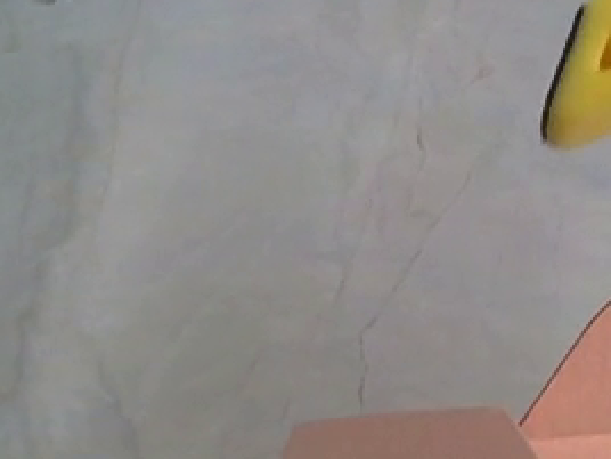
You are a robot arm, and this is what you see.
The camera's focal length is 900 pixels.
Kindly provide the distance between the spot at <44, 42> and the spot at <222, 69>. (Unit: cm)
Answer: 7.2 cm
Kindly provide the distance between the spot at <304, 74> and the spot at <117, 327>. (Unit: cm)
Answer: 13.9 cm
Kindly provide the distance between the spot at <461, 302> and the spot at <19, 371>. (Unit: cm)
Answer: 16.6 cm
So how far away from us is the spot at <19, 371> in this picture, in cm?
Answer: 32.6 cm
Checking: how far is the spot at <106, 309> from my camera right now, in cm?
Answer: 33.9 cm
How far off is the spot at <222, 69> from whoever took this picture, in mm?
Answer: 396 mm
